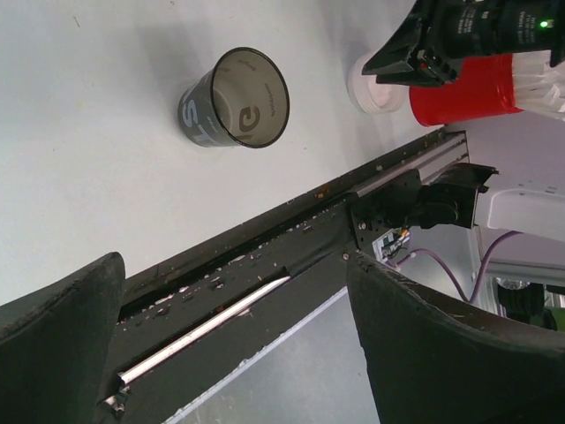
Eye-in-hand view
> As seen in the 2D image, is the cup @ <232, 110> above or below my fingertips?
Above.
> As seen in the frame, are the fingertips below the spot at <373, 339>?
No.
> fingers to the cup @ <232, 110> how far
0.29 meters.
